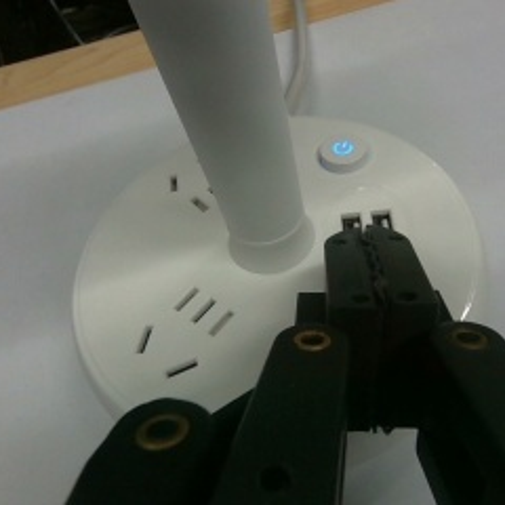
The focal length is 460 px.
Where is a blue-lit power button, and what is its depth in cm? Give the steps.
Pixel: (344, 152)
Edges: (318, 153), (367, 153)
Size in the image = 367 - 318 = 49 px
Actual size: about 1.5 cm
Distance from the camera = focal length * actual size / size in the image = 460 * 1.5 / 49 = 14.1 cm
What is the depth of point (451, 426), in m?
0.066
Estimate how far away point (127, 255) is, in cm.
13.2
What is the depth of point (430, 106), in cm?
20.8
